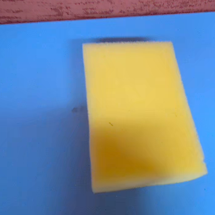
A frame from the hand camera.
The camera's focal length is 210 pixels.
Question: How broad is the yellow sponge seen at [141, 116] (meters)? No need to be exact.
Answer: Maybe 0.07 m.

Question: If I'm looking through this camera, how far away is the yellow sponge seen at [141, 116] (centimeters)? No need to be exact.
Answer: Somewhere near 14 cm.

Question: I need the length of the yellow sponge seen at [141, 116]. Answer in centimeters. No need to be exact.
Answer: Roughly 10 cm.

